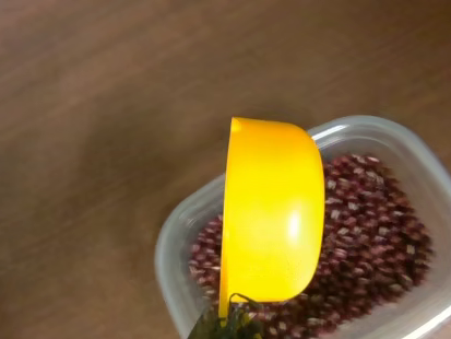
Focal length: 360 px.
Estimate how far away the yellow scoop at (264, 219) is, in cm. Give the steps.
True span ≈ 3.1 cm
Edge pixels: (224, 217), (322, 222)
Span in pixels = √((322 − 224)² + (222 − 217)²) = 98 px
Depth = focal length × true span ÷ span in pixels = 360 × 3.1 ÷ 98 = 11.4 cm
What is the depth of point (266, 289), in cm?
10.8
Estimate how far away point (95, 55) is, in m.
0.312
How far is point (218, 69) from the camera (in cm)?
29.5
